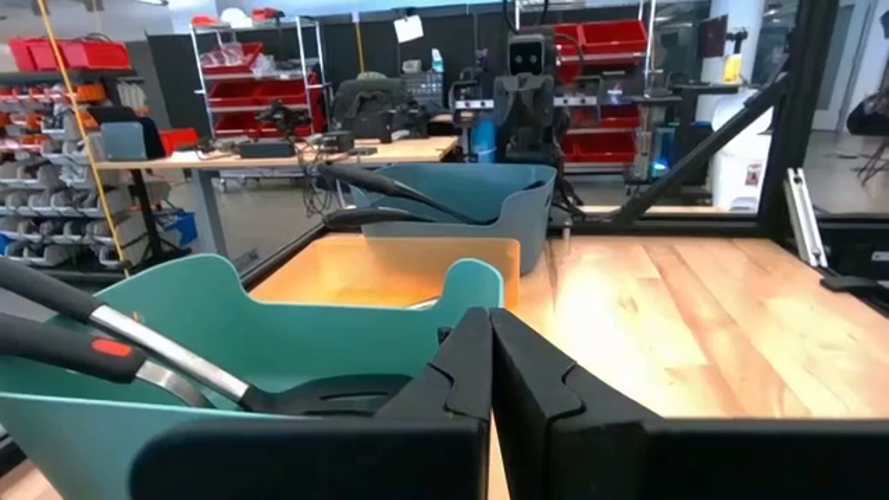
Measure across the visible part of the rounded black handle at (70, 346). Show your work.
Real size: about 2.0 cm
Edges: (65, 369), (74, 332)
Size in pixels = sqrt((74 - 65)^2 + (369 - 332)^2) = 38 px
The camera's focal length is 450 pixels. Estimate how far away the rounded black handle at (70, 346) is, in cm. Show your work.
Distance = focal length * real size / size in pixels = 450 * 2.0 / 38 = 23.7 cm
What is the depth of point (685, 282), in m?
0.541
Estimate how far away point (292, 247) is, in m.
0.664
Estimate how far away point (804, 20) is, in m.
0.582
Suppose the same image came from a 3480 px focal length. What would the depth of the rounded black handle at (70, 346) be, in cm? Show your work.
Distance = focal length * real size / size in pixels = 3480 * 2.0 / 38 = 183.2 cm
